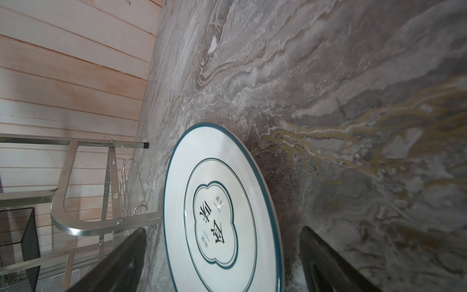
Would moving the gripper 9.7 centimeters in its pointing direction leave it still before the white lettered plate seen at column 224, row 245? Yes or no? no
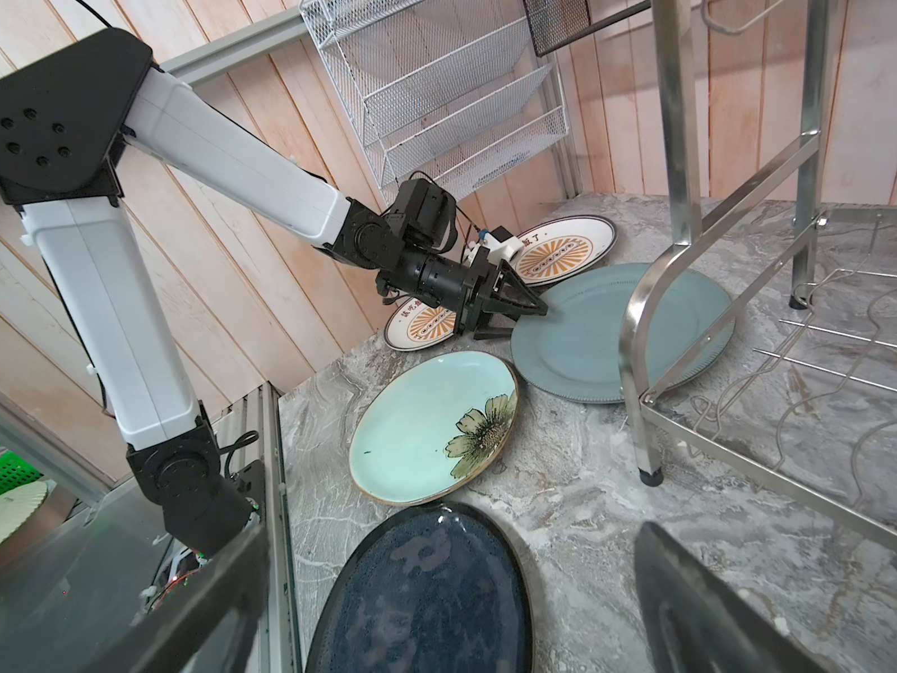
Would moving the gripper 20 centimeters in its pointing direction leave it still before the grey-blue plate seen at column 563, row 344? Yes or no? yes
